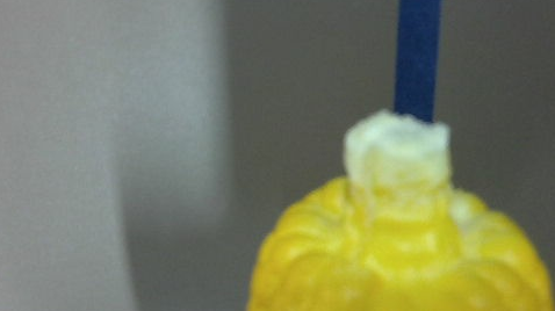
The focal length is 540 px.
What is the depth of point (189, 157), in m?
0.14
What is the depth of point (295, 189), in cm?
13.9
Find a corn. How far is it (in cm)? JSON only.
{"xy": [403, 305], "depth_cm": 9.8}
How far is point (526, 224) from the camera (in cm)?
14.3
